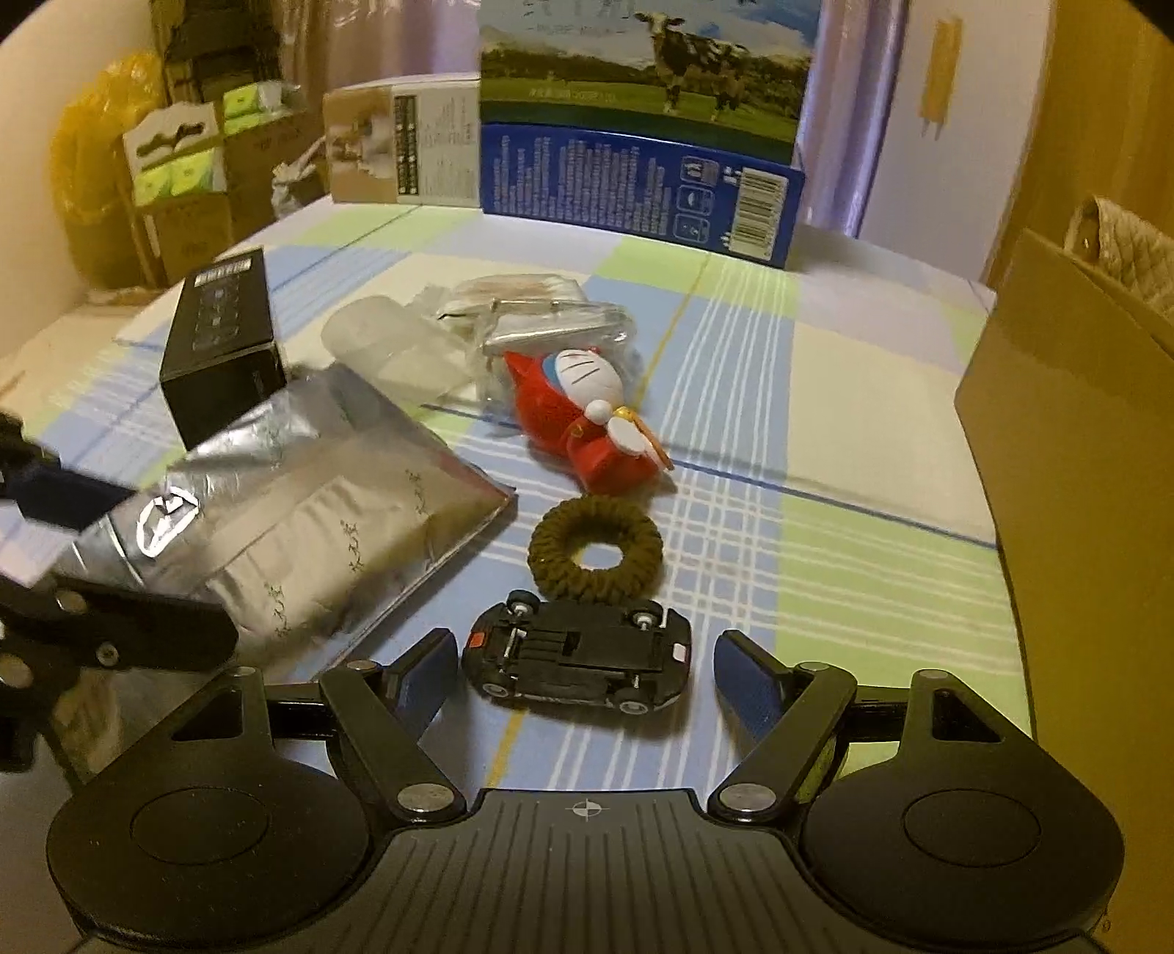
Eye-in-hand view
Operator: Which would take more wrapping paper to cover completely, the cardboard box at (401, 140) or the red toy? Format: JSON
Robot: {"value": "the cardboard box"}
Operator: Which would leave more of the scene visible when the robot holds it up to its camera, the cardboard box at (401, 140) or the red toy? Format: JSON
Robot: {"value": "the red toy"}
